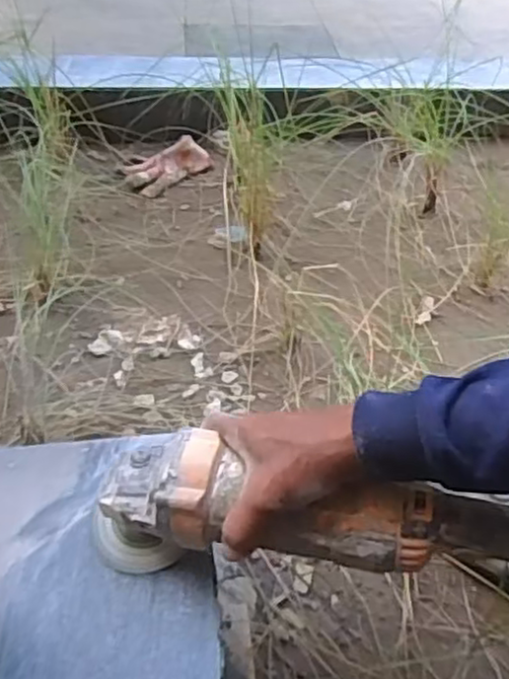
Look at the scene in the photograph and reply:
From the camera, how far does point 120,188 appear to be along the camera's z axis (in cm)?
112.4

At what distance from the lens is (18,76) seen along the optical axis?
1139 millimetres

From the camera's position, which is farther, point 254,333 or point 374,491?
point 254,333

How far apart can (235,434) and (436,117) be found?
87.8 cm

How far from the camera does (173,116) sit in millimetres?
1212

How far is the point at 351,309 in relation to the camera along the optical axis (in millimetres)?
862

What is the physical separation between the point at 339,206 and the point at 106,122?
44.3cm

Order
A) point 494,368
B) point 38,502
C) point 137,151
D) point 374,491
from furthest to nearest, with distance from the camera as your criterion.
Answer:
point 137,151 > point 38,502 > point 374,491 > point 494,368

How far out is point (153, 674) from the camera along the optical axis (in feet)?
1.596

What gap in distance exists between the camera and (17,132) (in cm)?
110.2

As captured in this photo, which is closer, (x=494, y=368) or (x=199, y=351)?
(x=494, y=368)

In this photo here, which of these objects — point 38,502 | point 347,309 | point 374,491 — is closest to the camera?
point 374,491

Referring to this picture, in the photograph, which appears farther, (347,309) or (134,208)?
(134,208)

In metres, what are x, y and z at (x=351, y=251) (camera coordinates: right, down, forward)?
(0.150, -0.138, 1.030)

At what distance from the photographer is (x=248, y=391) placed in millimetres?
823

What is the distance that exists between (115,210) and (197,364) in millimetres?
377

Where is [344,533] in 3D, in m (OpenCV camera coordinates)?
(0.060, 0.126, 0.469)

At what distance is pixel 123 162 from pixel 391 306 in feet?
1.868

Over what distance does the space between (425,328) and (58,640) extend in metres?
0.584

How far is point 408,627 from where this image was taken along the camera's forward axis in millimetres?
630

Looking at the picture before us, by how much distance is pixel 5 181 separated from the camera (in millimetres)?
1137

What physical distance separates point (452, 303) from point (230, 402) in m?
0.353

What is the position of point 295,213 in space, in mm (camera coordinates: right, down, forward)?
(67, -207, 1089)
